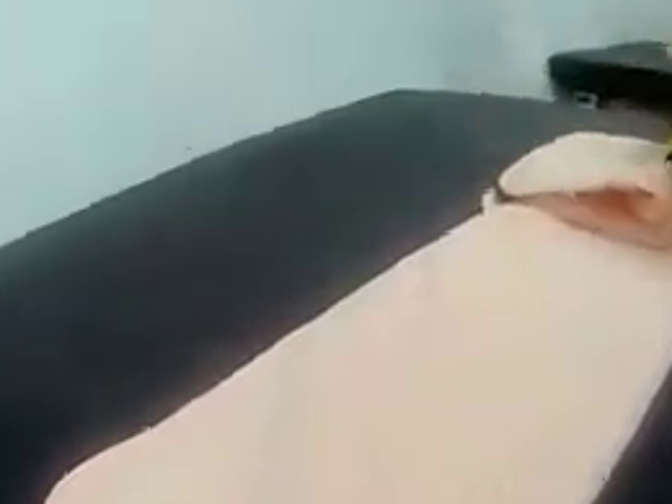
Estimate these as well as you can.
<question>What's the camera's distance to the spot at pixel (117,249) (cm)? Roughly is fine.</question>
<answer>45</answer>
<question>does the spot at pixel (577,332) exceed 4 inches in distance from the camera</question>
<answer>yes</answer>
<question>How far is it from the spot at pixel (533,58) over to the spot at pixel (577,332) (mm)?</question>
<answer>1280</answer>
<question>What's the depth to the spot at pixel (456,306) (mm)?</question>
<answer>283</answer>
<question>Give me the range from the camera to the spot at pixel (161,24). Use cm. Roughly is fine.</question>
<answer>65</answer>
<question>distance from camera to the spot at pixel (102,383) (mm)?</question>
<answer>265</answer>
